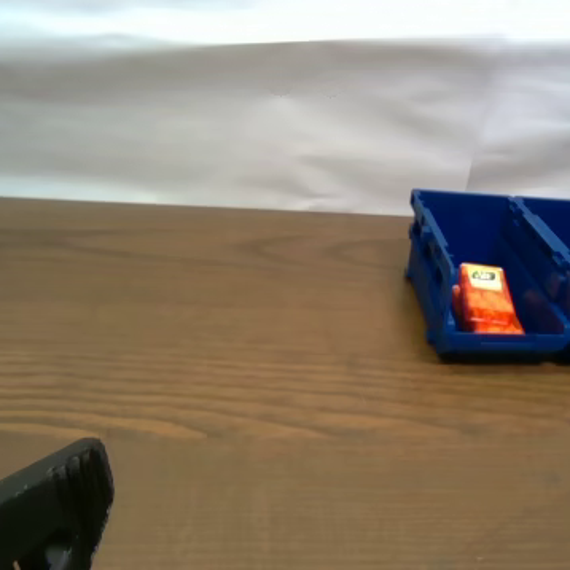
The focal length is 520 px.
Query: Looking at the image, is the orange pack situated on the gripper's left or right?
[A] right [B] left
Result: [A]
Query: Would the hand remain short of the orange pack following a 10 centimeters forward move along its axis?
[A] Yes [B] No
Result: [A]
